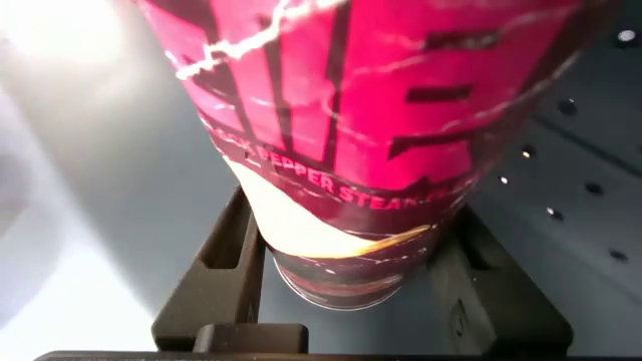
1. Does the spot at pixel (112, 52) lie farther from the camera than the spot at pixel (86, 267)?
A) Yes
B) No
A)
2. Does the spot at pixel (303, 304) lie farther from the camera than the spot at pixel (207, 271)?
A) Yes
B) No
A)
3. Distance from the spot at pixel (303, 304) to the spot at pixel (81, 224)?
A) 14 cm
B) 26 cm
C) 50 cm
A)
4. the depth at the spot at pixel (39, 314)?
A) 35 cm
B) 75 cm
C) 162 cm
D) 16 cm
D)
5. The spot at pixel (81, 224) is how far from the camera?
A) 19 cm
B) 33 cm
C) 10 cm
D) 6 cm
A)
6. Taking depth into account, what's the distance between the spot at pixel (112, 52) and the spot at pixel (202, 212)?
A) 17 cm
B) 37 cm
A)
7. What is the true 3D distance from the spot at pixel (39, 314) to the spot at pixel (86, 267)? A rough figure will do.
3 cm.
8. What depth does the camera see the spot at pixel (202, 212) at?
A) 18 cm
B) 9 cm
A)
